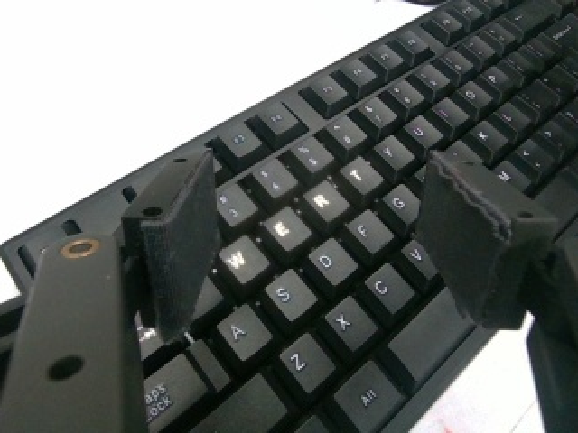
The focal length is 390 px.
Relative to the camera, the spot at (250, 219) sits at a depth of 13.9 centimeters.
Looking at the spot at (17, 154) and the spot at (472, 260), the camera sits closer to the spot at (472, 260).
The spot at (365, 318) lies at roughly 12.8 centimeters from the camera.
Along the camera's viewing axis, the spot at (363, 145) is 16.1 centimeters out.
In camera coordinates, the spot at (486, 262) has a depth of 7.8 centimeters.
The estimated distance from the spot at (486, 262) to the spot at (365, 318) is 5.7 centimeters.
